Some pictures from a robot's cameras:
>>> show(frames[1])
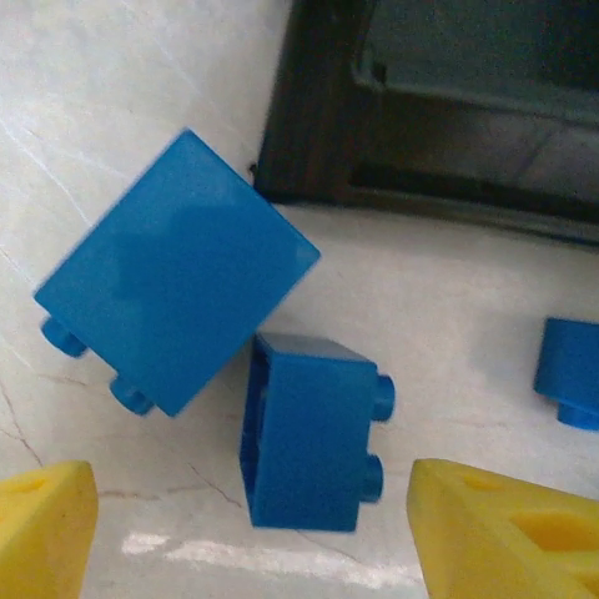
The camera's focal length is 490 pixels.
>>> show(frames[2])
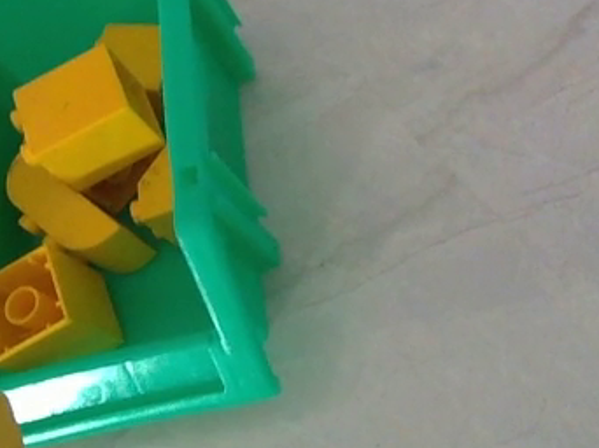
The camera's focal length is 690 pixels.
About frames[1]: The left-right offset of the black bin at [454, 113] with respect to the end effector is 0.033 metres to the right.
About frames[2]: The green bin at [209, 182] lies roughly 0.124 metres from the fingertips.
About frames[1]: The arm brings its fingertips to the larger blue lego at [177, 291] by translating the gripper 0.012 metres to the left, 0.038 metres up and 0.006 metres forward.
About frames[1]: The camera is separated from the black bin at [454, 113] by 0.078 metres.
